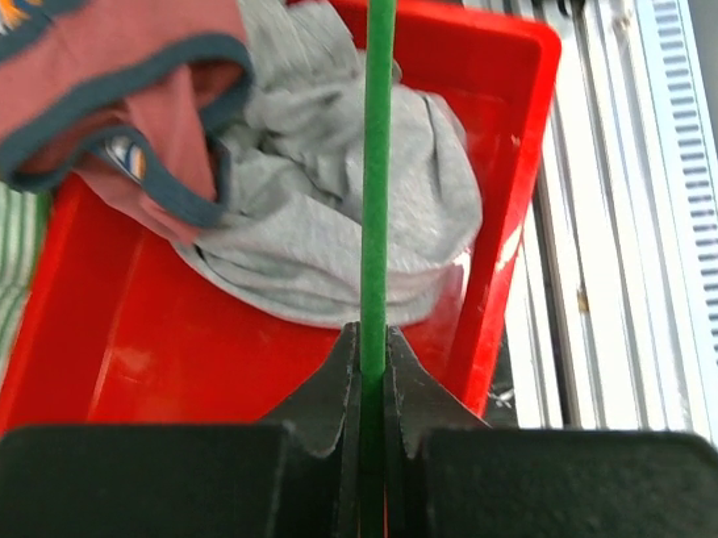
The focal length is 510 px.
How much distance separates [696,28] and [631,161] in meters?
0.119

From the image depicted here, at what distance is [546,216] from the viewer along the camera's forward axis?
380 mm

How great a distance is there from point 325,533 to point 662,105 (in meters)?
0.430

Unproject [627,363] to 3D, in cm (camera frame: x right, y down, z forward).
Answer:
(19.5, 6.9, 36.0)

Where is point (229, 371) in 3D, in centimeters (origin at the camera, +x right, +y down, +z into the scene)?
(-9.7, 7.7, 38.7)

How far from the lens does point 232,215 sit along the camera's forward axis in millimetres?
344

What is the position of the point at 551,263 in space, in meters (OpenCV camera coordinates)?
(0.144, -0.004, 0.376)

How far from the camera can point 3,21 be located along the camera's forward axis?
30.2cm

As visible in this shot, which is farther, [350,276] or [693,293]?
[693,293]

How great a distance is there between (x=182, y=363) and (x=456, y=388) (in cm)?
20.9

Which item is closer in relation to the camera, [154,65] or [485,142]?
[154,65]

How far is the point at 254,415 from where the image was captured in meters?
0.381

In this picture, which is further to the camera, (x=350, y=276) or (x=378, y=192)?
(x=350, y=276)

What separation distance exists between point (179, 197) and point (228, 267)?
0.073 metres

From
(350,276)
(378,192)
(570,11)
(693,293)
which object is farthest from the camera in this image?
(570,11)

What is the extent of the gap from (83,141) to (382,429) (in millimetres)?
285

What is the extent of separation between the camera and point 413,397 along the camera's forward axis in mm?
90

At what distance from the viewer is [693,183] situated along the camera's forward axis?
14.54 inches

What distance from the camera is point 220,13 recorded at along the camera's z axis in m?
0.299

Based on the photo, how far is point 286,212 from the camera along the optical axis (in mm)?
308

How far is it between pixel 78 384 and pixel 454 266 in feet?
0.936

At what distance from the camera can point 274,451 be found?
0.034 meters

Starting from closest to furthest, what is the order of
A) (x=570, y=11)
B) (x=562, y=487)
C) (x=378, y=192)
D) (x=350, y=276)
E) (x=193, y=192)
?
1. (x=562, y=487)
2. (x=378, y=192)
3. (x=193, y=192)
4. (x=350, y=276)
5. (x=570, y=11)
